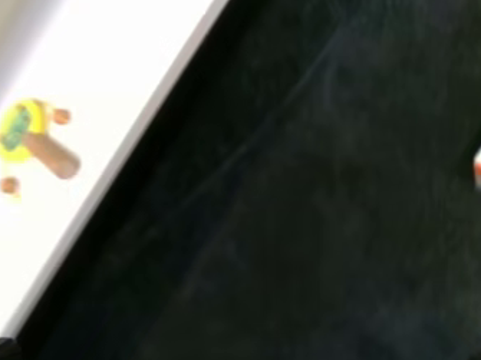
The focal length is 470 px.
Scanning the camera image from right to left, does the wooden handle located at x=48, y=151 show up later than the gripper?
yes
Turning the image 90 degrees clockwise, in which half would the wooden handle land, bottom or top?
top
